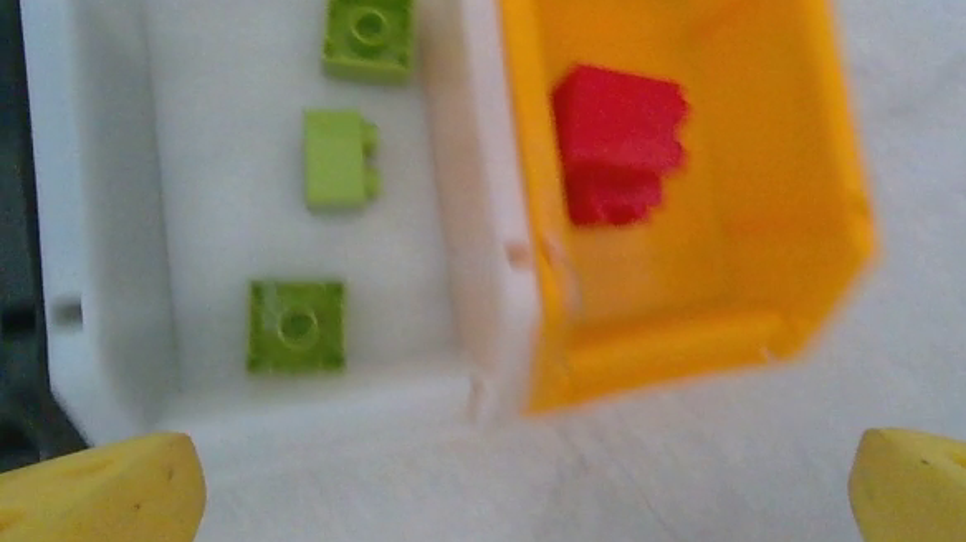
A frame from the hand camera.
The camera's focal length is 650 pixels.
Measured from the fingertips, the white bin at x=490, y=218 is 99 mm away.
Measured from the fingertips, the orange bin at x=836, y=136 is 177 mm away.
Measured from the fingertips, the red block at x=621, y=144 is 134 mm away.
